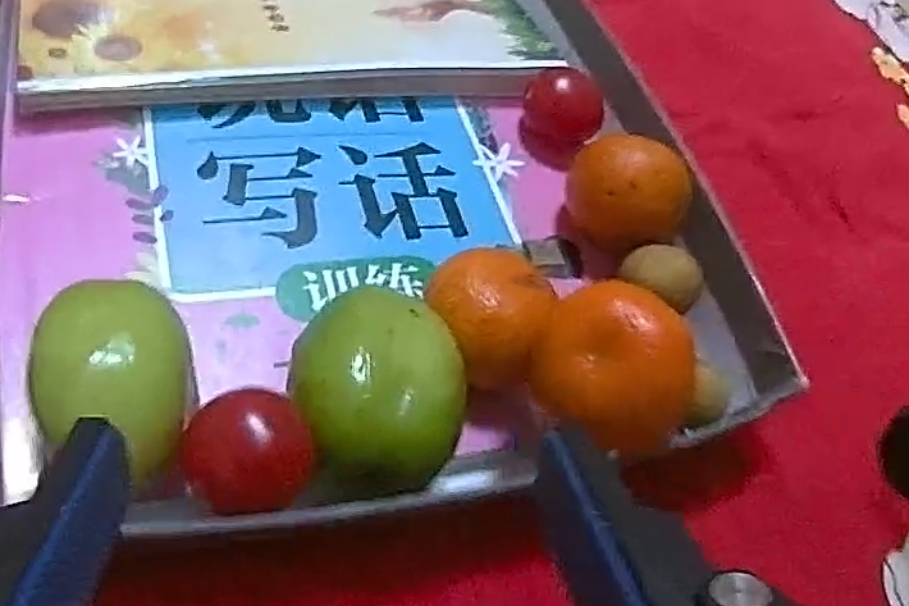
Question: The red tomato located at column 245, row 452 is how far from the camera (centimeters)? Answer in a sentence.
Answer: Measured from the camera, the red tomato located at column 245, row 452 is 15.6 centimeters away.

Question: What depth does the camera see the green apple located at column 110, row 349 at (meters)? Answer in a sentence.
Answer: The green apple located at column 110, row 349 has a depth from the camera of 0.160 meters.

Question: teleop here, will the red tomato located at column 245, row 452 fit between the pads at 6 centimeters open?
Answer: Yes.

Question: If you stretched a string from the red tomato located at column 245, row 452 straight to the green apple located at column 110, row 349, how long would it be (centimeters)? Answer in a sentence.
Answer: The real-world distance between the red tomato located at column 245, row 452 and the green apple located at column 110, row 349 is approximately 3.6 centimeters.

